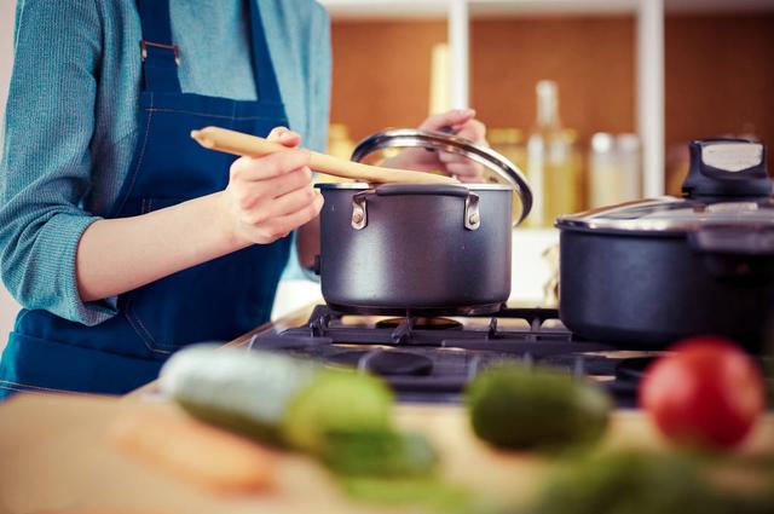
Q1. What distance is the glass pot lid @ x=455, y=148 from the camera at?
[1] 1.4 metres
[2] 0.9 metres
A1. 1

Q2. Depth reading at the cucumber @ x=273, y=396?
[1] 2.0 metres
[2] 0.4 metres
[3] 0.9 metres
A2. 3

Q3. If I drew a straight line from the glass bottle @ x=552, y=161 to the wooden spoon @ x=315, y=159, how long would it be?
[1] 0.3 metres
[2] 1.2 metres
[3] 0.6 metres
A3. 2

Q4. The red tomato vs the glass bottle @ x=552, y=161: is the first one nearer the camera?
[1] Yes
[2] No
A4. 1

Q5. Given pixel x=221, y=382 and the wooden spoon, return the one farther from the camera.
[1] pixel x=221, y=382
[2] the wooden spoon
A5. 2

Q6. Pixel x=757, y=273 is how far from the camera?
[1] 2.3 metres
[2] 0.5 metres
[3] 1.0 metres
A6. 3

